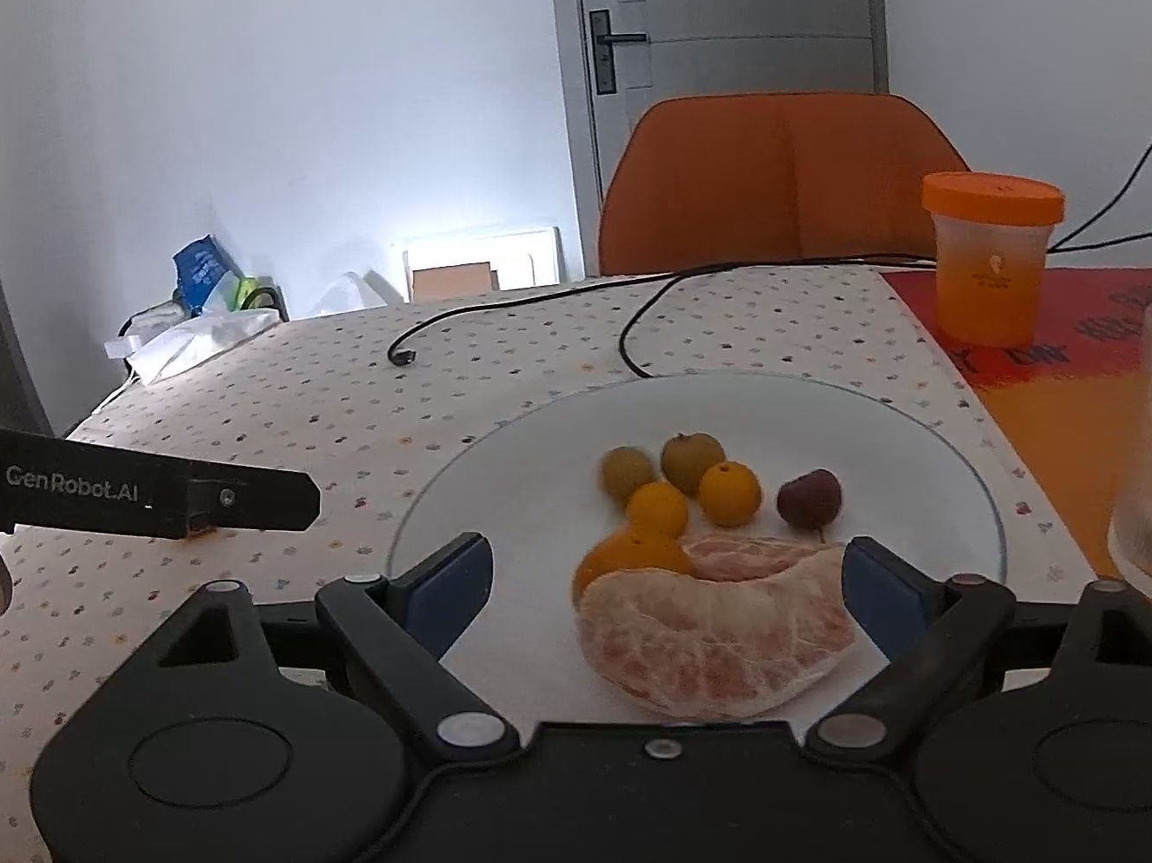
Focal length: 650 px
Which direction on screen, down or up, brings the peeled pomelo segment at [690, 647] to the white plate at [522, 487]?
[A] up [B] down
A

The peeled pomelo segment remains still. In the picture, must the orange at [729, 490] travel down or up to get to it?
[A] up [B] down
B

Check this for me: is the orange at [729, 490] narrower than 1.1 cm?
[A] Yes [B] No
B

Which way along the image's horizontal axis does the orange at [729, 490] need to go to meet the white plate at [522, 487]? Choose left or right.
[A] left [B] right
A

